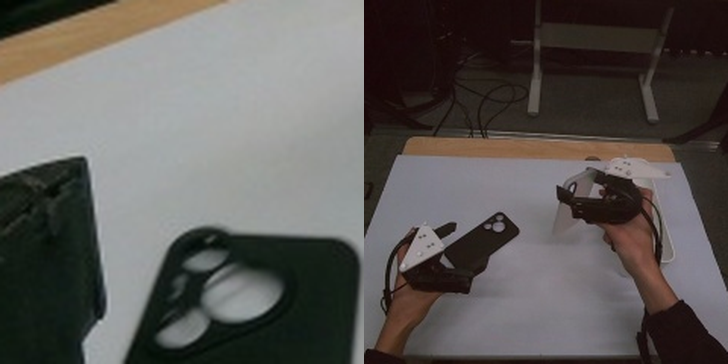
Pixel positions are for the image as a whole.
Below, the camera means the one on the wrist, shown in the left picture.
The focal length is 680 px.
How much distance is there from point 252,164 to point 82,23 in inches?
9.58

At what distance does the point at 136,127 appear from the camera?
1.215 feet

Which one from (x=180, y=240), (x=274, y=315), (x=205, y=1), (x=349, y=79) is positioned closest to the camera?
(x=274, y=315)

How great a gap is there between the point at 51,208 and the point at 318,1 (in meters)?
0.410

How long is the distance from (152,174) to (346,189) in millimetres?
93

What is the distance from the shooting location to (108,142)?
0.363 meters

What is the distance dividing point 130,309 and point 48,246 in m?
0.197

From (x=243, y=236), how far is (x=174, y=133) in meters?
0.098

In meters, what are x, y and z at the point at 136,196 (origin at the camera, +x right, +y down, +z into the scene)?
(-0.019, 0.006, 0.326)

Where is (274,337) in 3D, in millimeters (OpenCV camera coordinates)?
(32, 54, 237)

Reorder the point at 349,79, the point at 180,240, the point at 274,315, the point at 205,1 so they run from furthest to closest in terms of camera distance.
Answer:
1. the point at 205,1
2. the point at 349,79
3. the point at 180,240
4. the point at 274,315

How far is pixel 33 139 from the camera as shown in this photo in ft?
1.235

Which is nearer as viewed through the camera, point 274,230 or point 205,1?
point 274,230

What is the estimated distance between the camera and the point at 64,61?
0.480m

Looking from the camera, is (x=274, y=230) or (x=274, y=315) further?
(x=274, y=230)

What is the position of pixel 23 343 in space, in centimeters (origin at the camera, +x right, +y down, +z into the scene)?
(-1.6, 1.7, 7.8)

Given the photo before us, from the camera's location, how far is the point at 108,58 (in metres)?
0.434

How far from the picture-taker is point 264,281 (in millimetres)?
260

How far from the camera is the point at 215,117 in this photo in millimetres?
366

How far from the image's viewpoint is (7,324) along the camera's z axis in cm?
7.6

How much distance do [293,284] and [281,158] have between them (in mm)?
92

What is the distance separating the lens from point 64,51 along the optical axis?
1.612ft
